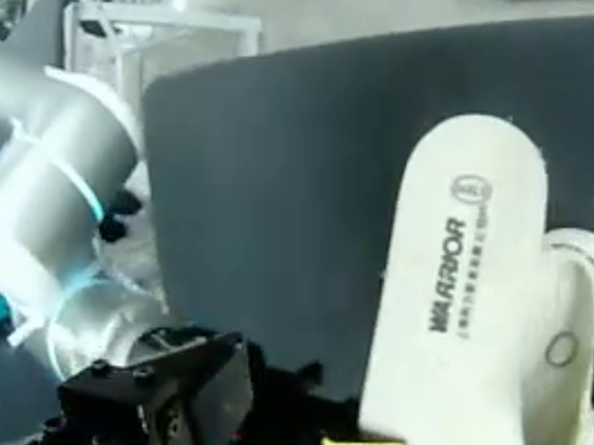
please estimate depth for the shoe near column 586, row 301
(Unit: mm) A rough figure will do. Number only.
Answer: 265
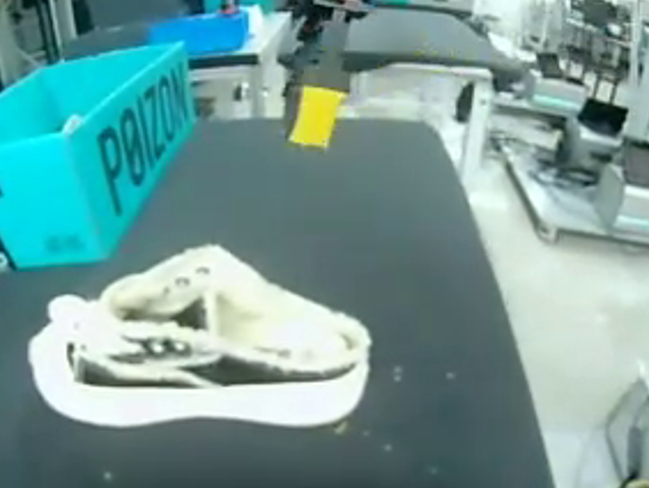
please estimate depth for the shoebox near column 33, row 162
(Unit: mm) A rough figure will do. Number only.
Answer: 419
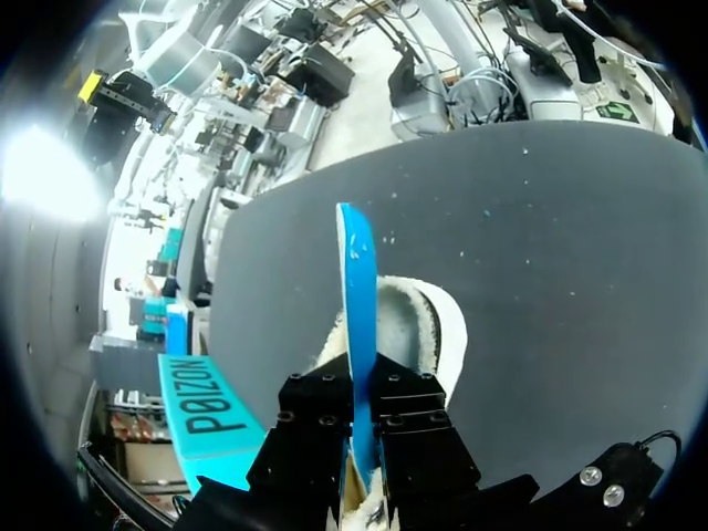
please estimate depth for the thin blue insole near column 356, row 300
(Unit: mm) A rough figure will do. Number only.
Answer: 84
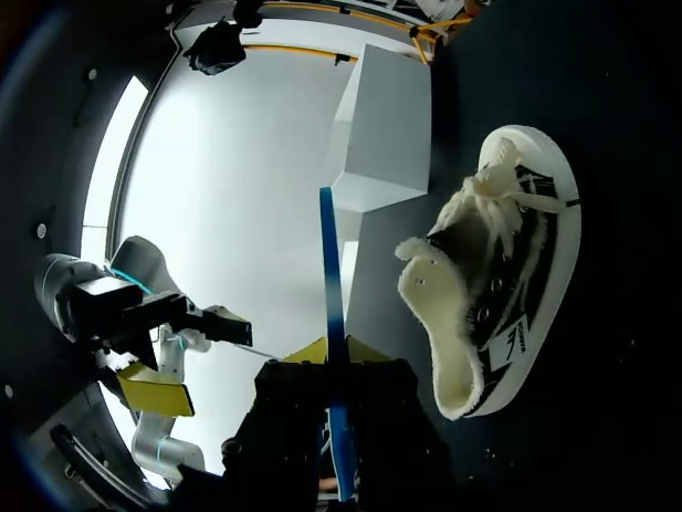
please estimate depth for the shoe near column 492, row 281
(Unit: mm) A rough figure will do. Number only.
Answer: 109
